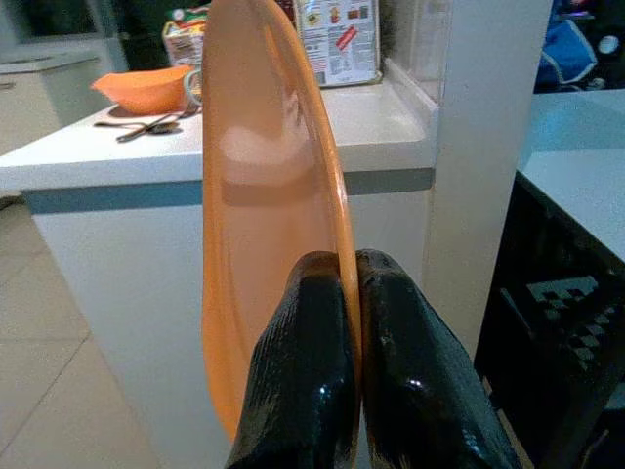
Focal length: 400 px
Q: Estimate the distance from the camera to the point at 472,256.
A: ~0.527m
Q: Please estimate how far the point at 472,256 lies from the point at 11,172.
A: ~0.598m
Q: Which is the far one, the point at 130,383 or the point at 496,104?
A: The point at 130,383
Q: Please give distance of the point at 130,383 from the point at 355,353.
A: ~0.783m
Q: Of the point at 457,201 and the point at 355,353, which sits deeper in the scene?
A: The point at 457,201
